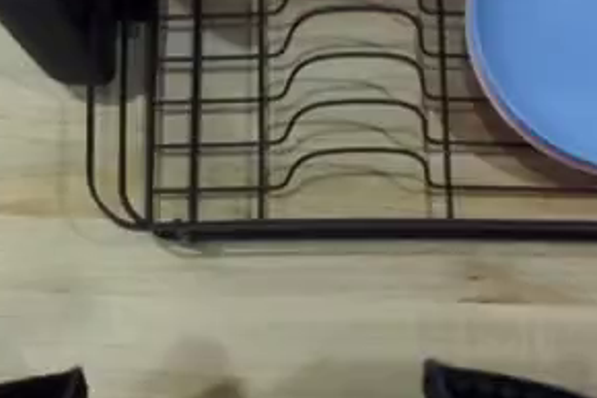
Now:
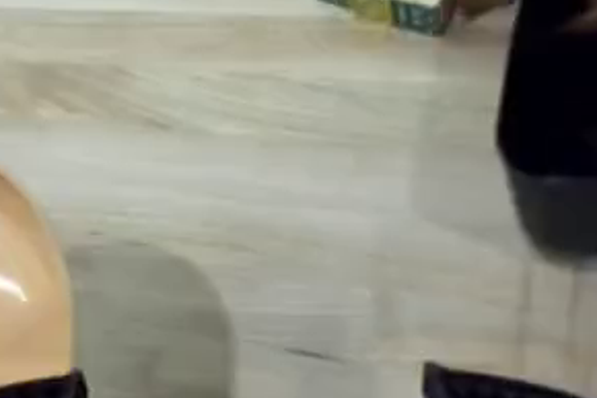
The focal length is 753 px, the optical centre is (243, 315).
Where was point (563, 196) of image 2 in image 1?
[31, 16]
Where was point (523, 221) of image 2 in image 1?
[31, 55]
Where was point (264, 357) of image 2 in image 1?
out of view
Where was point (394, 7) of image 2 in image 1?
out of view
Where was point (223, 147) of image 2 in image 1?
out of view
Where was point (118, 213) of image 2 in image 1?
out of view
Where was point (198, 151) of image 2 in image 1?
out of view
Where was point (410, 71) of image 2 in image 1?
out of view
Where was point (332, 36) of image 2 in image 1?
out of view
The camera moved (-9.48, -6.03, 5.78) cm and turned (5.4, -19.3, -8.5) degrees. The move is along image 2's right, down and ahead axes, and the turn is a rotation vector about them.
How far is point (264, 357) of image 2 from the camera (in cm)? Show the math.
In image 1: out of view, so can't triangulate
Depth by eye ≈ 45.6 cm
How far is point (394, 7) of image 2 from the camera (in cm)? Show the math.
In image 1: out of view, so can't triangulate
Depth by eye ≈ 47.0 cm
